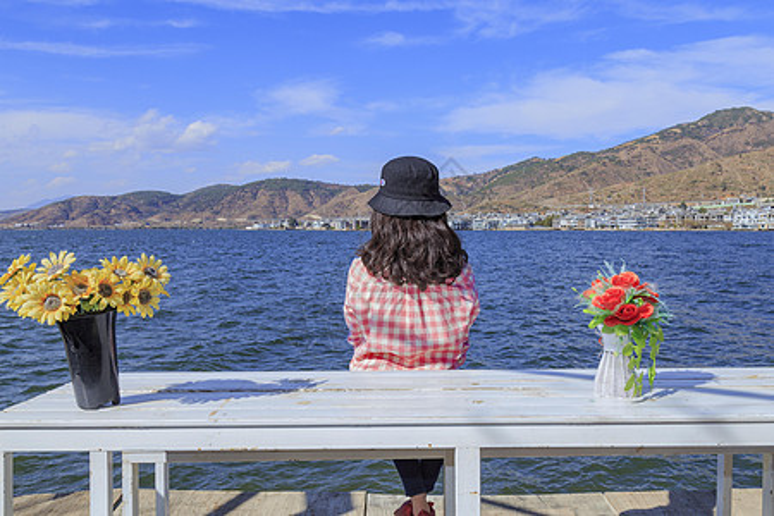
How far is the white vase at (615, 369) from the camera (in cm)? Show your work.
Opposite edges: (613, 334), (611, 398)
Real span ≈ 24.1 cm
Span in pixels = √((613 − 611)² + (398 − 334)²) = 64 px
Focal length ≈ 620 px
Distance from the camera = focal length × real span ÷ span in pixels = 620 × 24.1 ÷ 64 = 233.5 cm
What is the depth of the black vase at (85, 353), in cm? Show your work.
Opposite edges: (85, 313), (106, 406)
Real span ≈ 33.9 cm
Span in pixels = √((106 − 85)² + (406 − 313)²) = 95 px
Distance from the camera = focal length × real span ÷ span in pixels = 620 × 33.9 ÷ 95 = 221.2 cm
